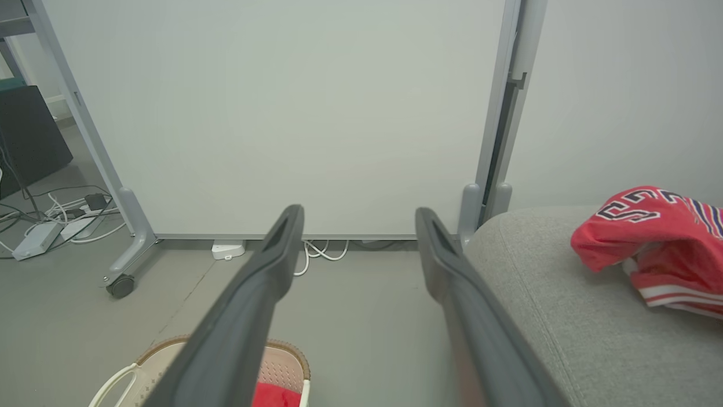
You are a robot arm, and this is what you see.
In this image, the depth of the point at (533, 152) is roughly 25.9 in.
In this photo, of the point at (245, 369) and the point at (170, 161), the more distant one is the point at (170, 161).
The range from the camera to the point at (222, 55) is 23.0 in.
